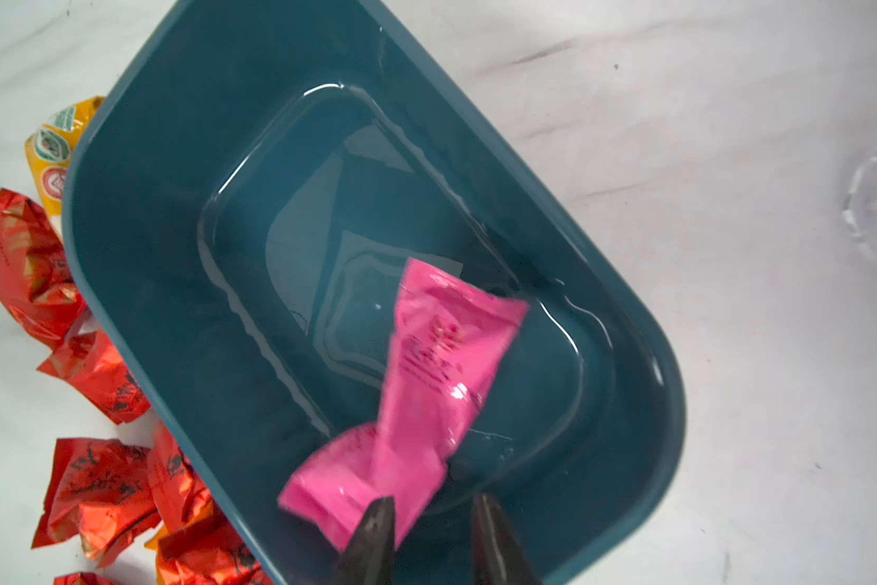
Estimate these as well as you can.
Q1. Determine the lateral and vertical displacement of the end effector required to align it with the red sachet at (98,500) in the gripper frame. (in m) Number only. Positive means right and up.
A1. (-0.178, -0.075)

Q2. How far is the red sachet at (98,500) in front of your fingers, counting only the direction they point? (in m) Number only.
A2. 0.060

